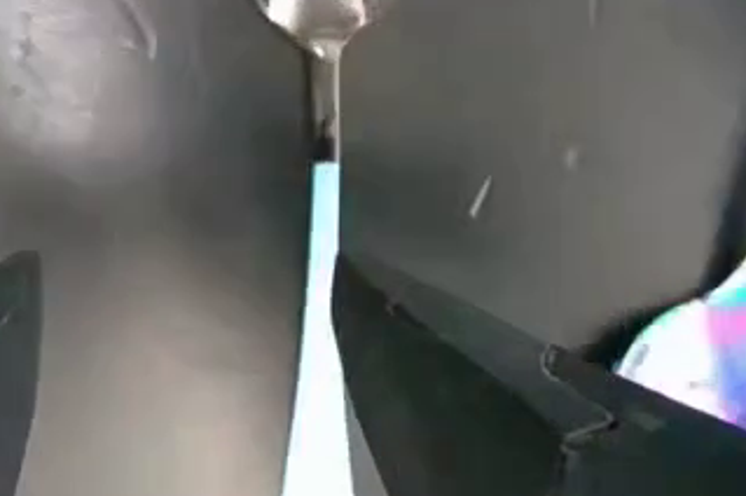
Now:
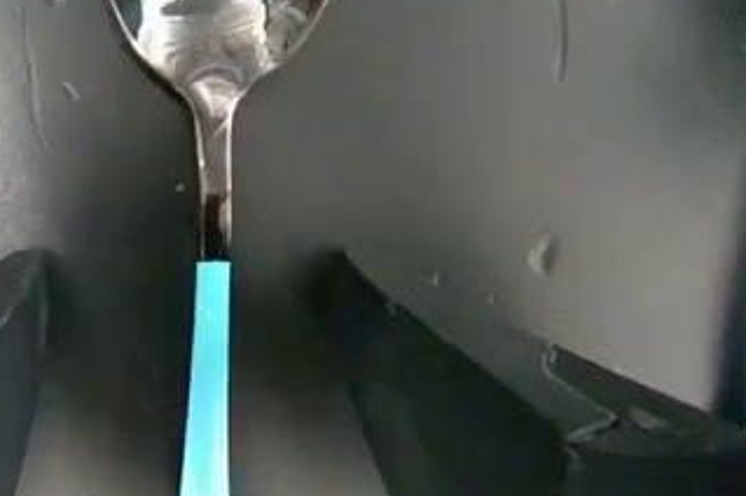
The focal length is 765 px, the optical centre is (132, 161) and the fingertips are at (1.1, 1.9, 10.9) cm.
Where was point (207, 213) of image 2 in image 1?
[319, 133]
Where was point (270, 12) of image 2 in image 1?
out of view
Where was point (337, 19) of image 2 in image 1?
out of view
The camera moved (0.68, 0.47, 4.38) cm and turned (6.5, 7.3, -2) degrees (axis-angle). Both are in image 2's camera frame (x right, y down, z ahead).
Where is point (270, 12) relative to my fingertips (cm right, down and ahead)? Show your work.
In image 1: out of view, so can't triangulate
Estimated depth ~ 10.4 cm
Right of the camera = (x - centre x) * depth / focal length = (270 - 132) * 10.4 / 765 = 1.9 cm
Down from the camera = (y - centre y) * depth / focal length = (12 - 161) * 10.4 / 765 = -2.0 cm
From the fingertips = (right, down, depth) - fingertips = (1.9, -2.0, 10.4) - (1.1, 1.9, 10.9) = (0.8, -3.9, -0.5) cm
Between the fingers? no
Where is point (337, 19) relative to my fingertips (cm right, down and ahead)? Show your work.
In image 1: out of view, so can't triangulate
Estimated depth ~ 11.3 cm
Right of the camera = (x - centre x) * depth / focal length = (337 - 132) * 11.3 / 765 = 3.0 cm
Down from the camera = (y - centre y) * depth / focal length = (19 - 161) * 11.3 / 765 = -2.1 cm
From the fingertips = (right, down, depth) - fingertips = (3.0, -2.1, 11.3) - (1.1, 1.9, 10.9) = (1.9, -4.0, 0.4) cm
Between the fingers? no
